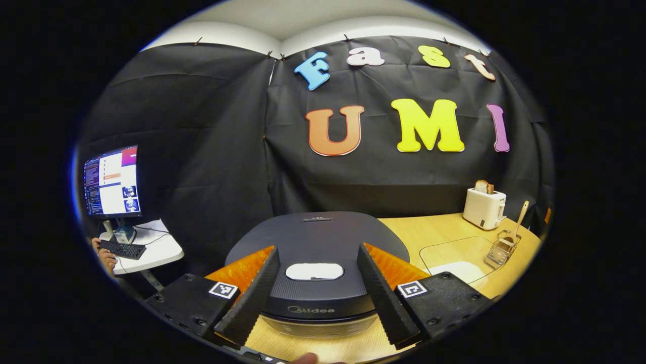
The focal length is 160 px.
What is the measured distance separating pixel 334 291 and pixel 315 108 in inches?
35.24

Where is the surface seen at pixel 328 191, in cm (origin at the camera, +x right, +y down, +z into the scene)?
(3.5, 4.7, 77.5)

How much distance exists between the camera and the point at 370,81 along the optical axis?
63.6 cm

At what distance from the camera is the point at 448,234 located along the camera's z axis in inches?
16.54

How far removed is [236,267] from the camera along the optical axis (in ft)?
0.319

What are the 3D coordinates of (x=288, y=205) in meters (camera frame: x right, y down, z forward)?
(-0.190, 0.144, 0.901)

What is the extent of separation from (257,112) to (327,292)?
40.37 inches

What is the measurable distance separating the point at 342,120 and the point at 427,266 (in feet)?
2.500

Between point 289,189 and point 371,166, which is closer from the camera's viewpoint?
point 371,166

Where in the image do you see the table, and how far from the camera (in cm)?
[434,235], 44.6 cm

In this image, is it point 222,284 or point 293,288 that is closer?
point 222,284

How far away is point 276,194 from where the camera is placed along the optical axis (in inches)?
36.48

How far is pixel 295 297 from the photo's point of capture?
93 mm

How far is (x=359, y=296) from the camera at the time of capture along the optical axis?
0.093 metres

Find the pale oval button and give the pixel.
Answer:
(314,271)

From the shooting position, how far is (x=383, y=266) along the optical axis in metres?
0.103

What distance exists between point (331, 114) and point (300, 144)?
0.243 metres

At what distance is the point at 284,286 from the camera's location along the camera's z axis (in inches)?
4.19
